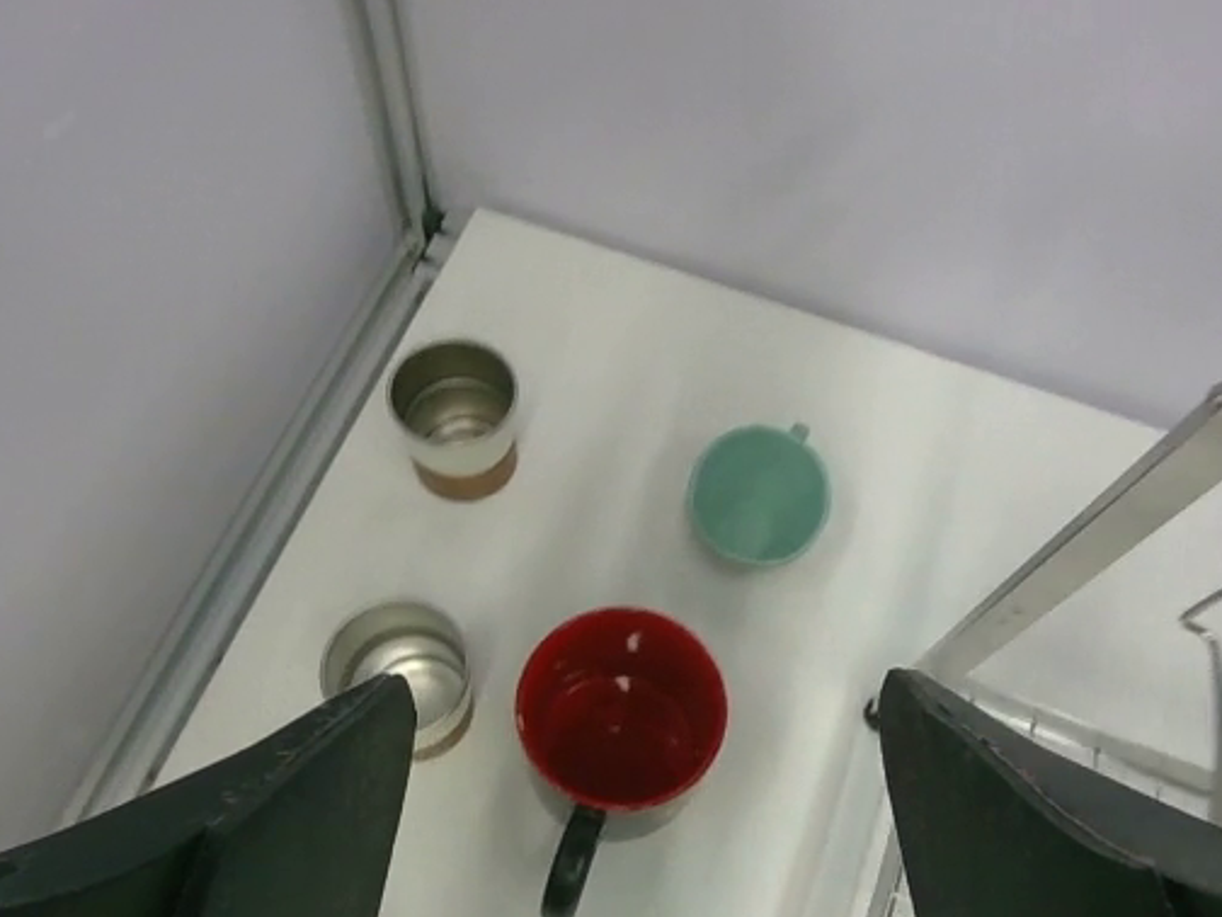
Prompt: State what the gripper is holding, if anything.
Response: Nothing

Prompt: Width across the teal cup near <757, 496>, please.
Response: approximately 3.5 inches

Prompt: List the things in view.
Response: Red mug, green cup, two metallic cups, metal rack, gripper fingers

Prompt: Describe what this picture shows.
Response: A gripper's two dark fingers point toward a white surface holding a red mug with a dark handle, a green cup and two metallic cups, with a metal rack at the right.

